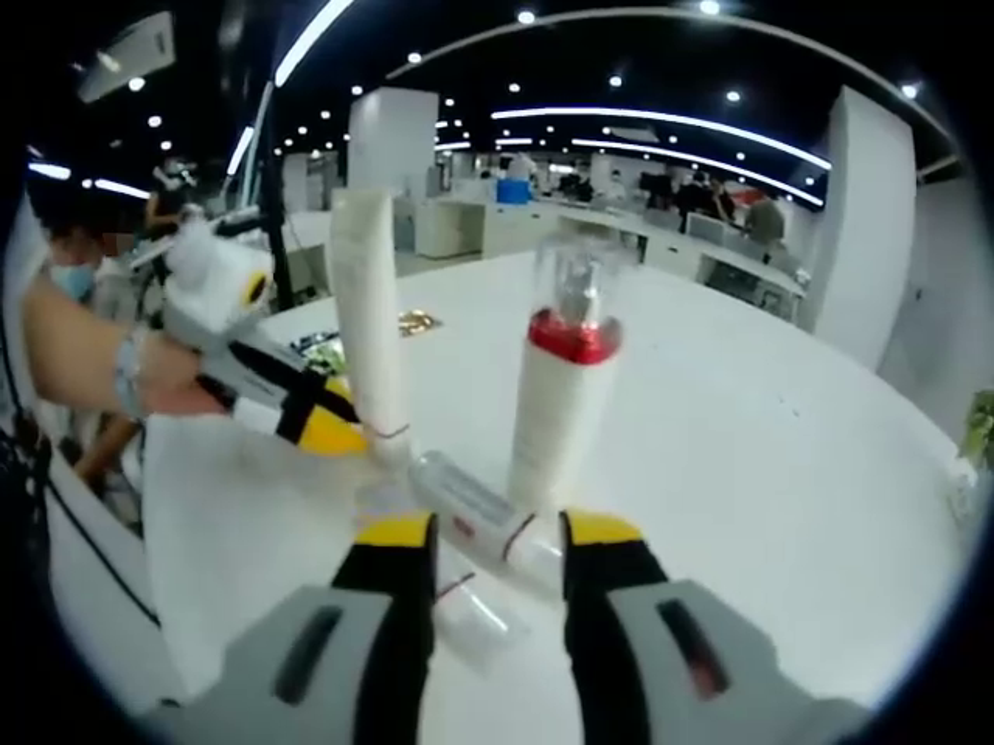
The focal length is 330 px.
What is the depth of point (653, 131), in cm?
323.1
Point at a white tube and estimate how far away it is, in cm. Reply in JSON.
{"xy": [364, 278], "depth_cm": 15.5}
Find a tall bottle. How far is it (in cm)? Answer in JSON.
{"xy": [575, 326], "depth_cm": 13.4}
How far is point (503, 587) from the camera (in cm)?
15.8
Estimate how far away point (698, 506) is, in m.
0.209
